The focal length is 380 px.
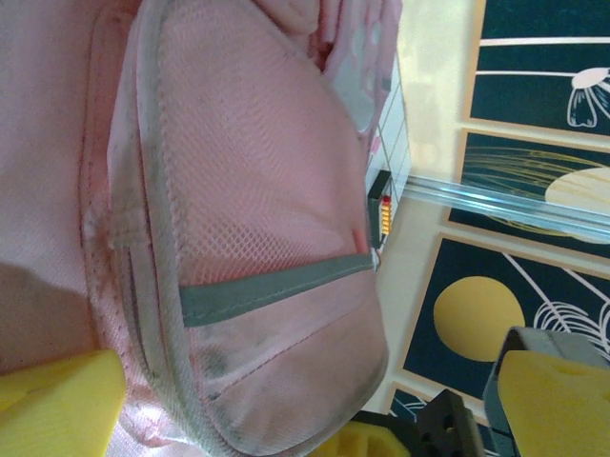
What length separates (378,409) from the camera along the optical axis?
0.787 meters

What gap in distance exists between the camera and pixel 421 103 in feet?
2.107

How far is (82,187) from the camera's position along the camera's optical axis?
95 mm

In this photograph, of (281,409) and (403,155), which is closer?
(281,409)

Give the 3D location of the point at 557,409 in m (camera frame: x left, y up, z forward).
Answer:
(-0.050, -0.035, 0.073)

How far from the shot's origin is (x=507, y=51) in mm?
483

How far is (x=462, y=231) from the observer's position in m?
0.860

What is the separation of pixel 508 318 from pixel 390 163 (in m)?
0.417

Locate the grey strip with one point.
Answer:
(276, 286)

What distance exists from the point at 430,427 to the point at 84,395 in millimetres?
146

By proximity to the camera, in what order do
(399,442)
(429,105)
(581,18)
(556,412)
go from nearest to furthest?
1. (556,412)
2. (399,442)
3. (581,18)
4. (429,105)

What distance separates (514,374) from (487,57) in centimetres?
53.2

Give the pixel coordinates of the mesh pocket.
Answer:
(257, 190)

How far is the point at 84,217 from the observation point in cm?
9.4

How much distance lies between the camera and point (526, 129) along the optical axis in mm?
605

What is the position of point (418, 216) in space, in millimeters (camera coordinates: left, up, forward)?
(-275, 34, 897)

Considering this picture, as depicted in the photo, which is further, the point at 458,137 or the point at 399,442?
the point at 458,137

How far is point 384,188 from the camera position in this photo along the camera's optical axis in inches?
24.57

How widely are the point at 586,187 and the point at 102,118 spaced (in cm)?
82.5
